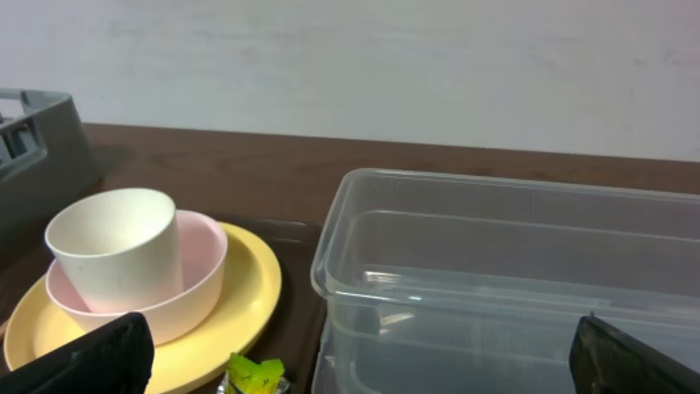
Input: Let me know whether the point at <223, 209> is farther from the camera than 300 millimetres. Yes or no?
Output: Yes
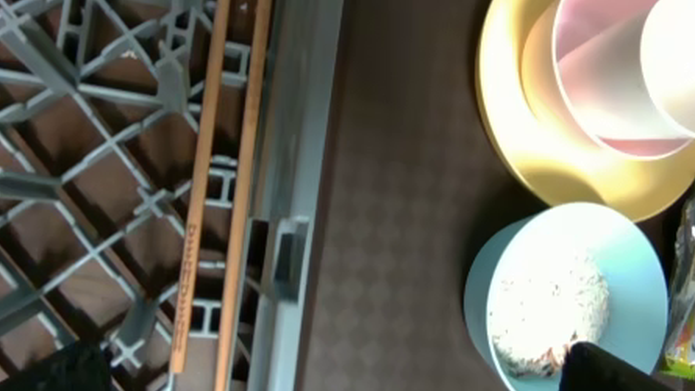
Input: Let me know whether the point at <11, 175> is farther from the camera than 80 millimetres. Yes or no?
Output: Yes
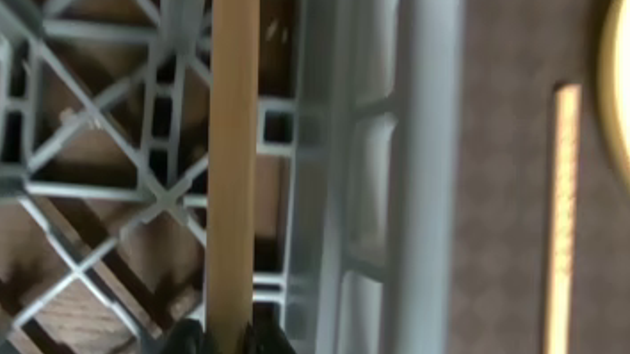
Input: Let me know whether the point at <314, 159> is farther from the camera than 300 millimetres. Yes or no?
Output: No
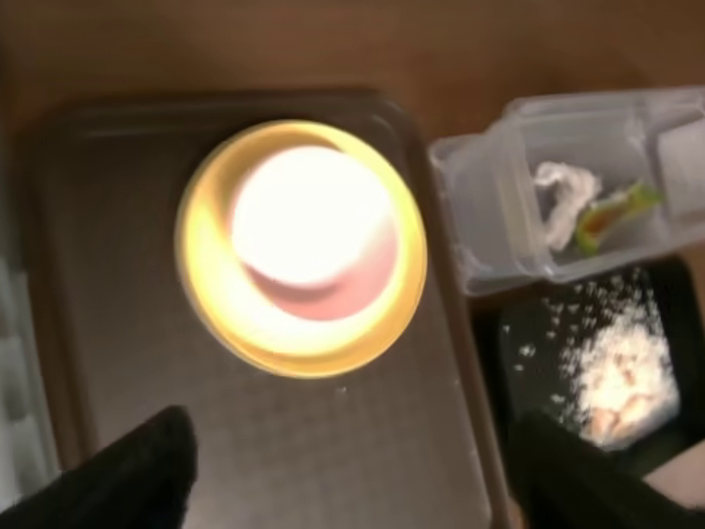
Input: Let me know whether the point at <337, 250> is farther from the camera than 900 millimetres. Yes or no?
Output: No
